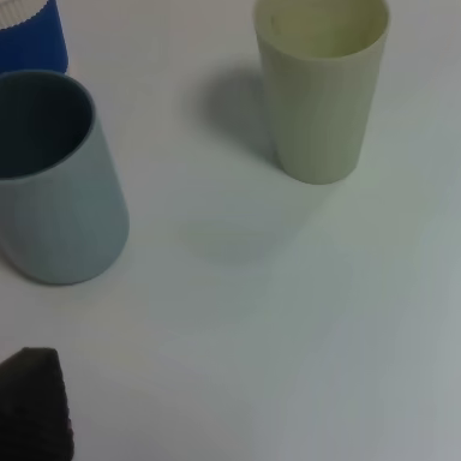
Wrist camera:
1. Calling sorted(objects, key=lambda o: o.y) on pixel coordinates with y pointing down, which is last, the pale yellow-green cup at (321, 18) or the teal cup at (54, 171)?
The teal cup.
2. If the photo were rotated 180 degrees, which side of the teal cup at (54, 171) would the pale yellow-green cup at (321, 18) be on, left or right?
Left.
3. To list the pale yellow-green cup at (321, 18) after the teal cup at (54, 171) when naming things across the image from one edge to the other, which edge, left or right, do you begin at?
Left.
4. Were the photo printed and hung upside down on a wall, which of the pale yellow-green cup at (321, 18) or the teal cup at (54, 171) would be seen nearer the ceiling?
The teal cup.
